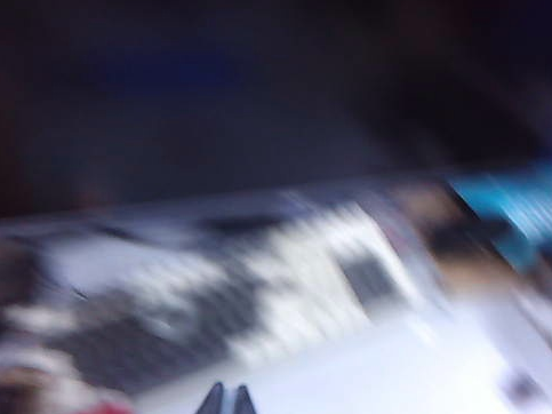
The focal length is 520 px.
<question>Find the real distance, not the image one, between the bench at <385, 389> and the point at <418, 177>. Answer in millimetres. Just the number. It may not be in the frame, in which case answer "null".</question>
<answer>238</answer>
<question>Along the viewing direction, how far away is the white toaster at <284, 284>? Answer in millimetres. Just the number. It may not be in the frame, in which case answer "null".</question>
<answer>null</answer>
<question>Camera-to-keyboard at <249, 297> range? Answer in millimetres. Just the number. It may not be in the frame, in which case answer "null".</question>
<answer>598</answer>
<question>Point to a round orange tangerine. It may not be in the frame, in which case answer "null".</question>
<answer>null</answer>
